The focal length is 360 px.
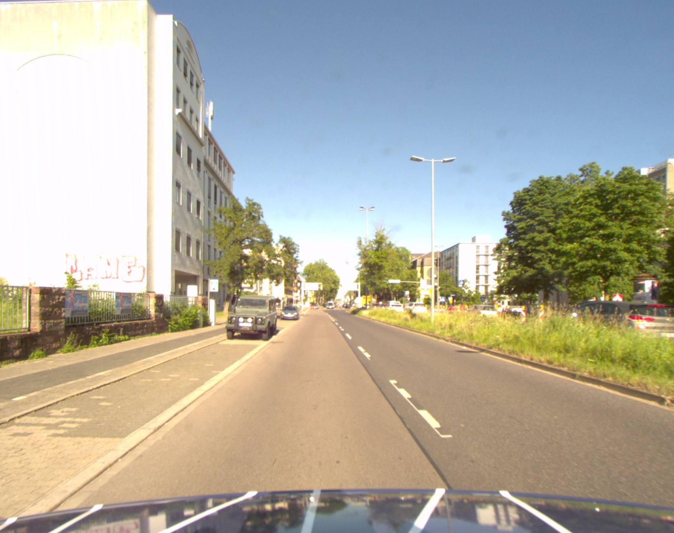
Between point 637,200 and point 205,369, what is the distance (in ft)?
118

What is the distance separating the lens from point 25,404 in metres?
5.29

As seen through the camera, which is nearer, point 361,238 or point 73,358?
point 73,358

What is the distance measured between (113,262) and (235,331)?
1459 cm

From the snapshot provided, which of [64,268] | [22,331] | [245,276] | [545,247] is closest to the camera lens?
[22,331]

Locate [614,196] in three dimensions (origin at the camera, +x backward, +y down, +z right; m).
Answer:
(-30.61, -5.27, 21.55)

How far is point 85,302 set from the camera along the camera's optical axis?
11.1m

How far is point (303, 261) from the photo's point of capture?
3328 centimetres

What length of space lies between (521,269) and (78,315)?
43.6 meters

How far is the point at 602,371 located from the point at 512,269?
45.4 m

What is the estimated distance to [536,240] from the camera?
42.1 meters

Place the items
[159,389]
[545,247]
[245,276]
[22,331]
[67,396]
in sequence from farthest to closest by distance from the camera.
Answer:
[545,247] → [245,276] → [22,331] → [159,389] → [67,396]

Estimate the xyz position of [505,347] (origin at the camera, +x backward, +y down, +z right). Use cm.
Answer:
(-1049, 233, 477)

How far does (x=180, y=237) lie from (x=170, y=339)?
47.6 ft

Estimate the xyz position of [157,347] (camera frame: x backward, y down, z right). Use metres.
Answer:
(-12.29, 2.84, -6.36)

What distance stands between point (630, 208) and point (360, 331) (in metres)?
25.3

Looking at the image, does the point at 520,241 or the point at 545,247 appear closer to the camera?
the point at 545,247

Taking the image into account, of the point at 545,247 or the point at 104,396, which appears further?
the point at 545,247

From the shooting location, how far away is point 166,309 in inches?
689

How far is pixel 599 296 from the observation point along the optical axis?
4301 cm

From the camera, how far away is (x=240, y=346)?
45.9 feet

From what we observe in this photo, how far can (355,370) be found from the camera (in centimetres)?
881

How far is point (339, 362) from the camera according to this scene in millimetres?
10064
